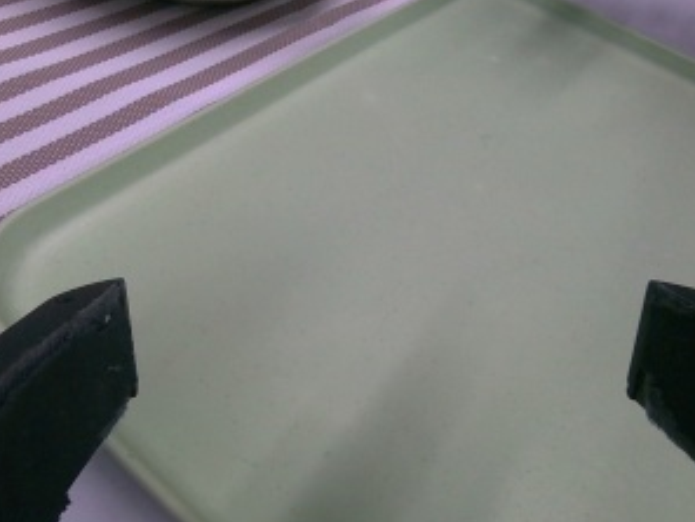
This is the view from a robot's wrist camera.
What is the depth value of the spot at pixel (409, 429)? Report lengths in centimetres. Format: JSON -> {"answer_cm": 16}
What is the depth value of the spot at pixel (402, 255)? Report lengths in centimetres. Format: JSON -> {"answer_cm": 20}
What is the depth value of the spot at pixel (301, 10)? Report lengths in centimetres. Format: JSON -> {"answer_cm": 30}
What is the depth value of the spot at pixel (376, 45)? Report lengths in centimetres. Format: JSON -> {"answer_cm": 29}
